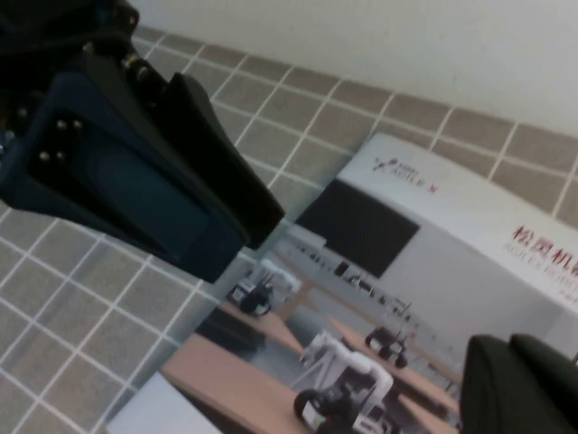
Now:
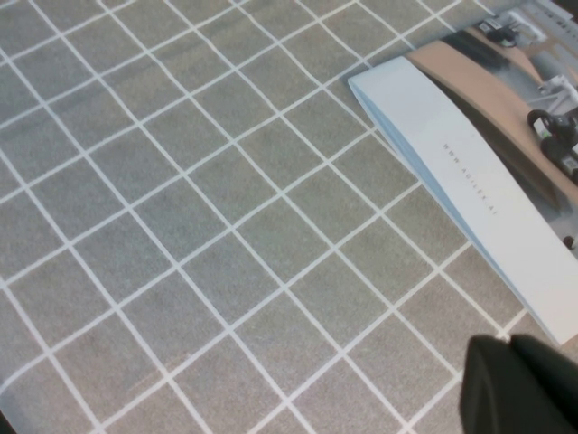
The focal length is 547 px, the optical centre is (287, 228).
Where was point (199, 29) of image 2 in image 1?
out of view
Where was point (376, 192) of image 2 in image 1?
out of view
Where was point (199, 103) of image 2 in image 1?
out of view
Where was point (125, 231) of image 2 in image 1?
out of view
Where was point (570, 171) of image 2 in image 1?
out of view
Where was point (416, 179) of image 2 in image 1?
out of view
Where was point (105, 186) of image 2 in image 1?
out of view
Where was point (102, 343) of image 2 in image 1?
out of view
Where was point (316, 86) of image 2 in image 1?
out of view
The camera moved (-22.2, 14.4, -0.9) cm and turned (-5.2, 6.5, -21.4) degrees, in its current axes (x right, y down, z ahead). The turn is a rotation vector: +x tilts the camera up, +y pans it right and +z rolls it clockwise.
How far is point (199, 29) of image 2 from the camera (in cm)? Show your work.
Match in image 1: out of view, so can't triangulate
Depth ≈ 37.0 cm
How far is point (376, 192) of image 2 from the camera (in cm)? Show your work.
Match in image 1: out of view, so can't triangulate
Depth ≈ 32.9 cm
